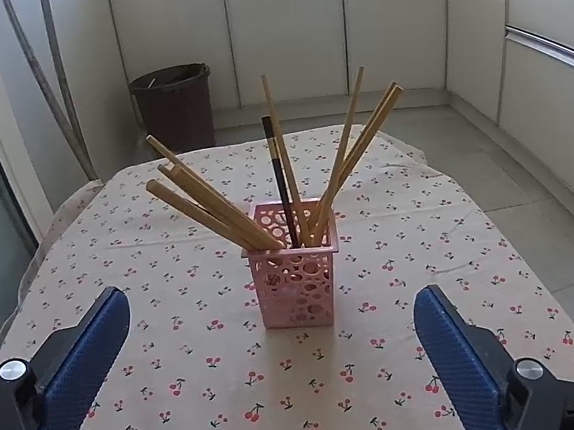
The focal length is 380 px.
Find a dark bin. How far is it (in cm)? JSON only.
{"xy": [172, 98], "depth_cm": 107.3}
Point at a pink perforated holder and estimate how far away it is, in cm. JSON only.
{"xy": [292, 280], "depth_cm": 32.1}
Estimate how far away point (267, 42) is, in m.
1.280
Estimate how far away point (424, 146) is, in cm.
119.4
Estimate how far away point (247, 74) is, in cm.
133.9
